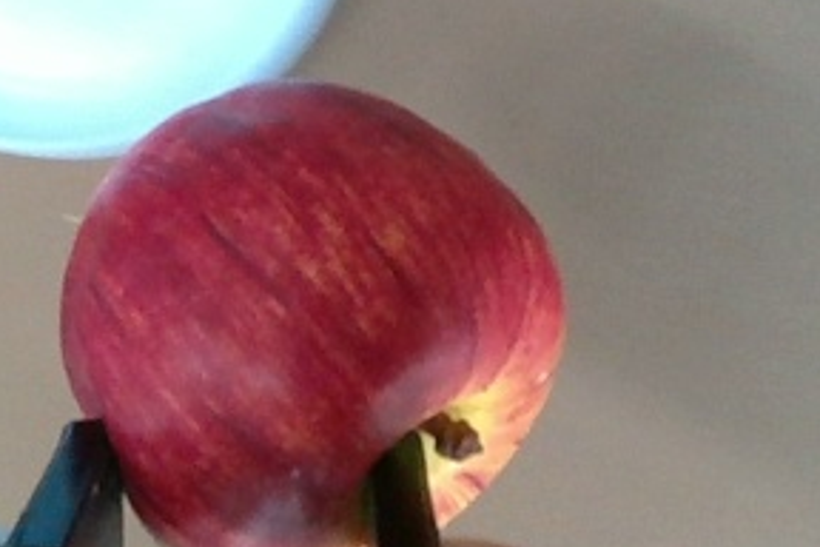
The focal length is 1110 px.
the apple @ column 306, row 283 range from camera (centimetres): 14
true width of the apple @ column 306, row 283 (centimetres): 7
